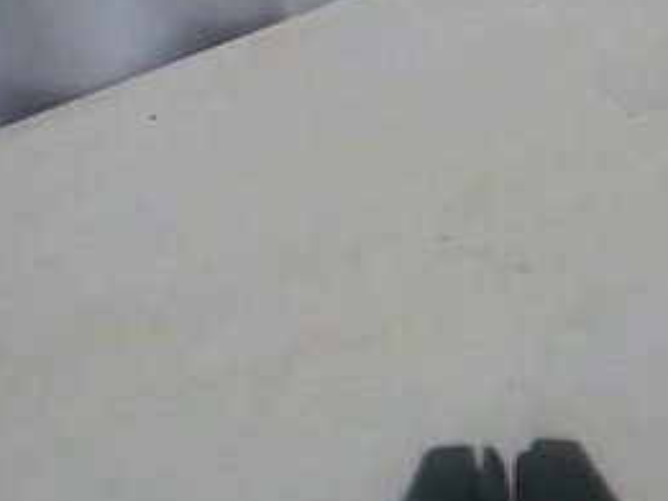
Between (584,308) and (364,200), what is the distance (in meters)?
0.103

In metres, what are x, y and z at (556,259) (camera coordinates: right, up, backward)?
(0.081, -0.003, -0.453)

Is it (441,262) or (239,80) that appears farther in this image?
(239,80)

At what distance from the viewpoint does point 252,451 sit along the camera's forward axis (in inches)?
16.91

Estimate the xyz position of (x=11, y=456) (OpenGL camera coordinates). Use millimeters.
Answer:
(-109, -71, -451)

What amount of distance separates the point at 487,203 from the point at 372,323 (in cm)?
6.8

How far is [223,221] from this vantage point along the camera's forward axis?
0.503 metres

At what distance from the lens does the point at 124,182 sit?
0.530 m

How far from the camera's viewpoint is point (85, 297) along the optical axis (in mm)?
493

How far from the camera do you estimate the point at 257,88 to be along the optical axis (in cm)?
55.2

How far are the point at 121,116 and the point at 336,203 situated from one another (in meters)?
0.117

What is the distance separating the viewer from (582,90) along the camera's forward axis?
0.506 m

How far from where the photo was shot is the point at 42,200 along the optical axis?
0.534 metres

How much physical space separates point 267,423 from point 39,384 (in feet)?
0.293

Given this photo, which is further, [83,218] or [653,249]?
[83,218]

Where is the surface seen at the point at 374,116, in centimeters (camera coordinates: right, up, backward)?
(1.7, 5.6, -52.4)

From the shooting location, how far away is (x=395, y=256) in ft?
1.546

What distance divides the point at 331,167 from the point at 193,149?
0.062m

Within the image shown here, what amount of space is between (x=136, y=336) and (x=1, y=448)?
0.059 meters

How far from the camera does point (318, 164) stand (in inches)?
20.15
